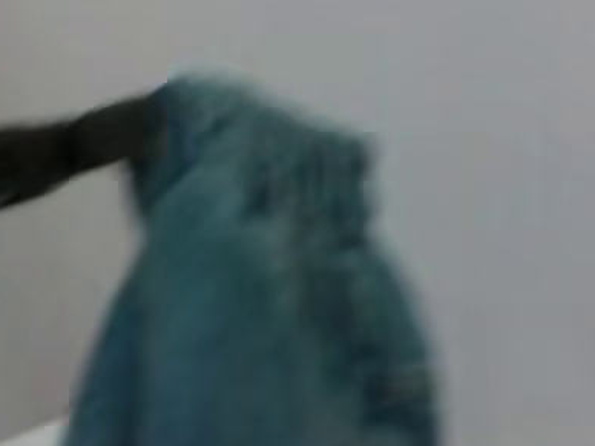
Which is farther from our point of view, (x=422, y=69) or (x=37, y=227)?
(x=37, y=227)

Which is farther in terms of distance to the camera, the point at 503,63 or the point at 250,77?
the point at 250,77

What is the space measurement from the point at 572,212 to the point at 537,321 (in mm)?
69

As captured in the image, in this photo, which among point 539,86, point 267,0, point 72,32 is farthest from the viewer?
point 72,32

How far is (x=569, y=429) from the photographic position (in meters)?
0.480

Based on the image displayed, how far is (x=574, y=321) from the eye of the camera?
452 millimetres

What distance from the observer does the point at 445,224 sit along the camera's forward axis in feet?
1.666

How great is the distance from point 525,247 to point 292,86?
7.65 inches

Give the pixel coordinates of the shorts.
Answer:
(252,360)

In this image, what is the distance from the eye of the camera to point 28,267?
1031 millimetres

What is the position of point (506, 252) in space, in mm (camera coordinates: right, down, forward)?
(106, 15, 475)

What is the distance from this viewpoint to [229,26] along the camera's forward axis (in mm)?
623

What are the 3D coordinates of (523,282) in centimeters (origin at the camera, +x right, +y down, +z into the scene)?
(11.4, 3.0, 47.3)

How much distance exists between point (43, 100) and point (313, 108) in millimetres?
484

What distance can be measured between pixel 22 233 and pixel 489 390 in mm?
646

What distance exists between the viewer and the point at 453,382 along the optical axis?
1.794 ft

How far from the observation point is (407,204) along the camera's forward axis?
52.9 centimetres

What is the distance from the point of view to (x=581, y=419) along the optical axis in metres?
0.470
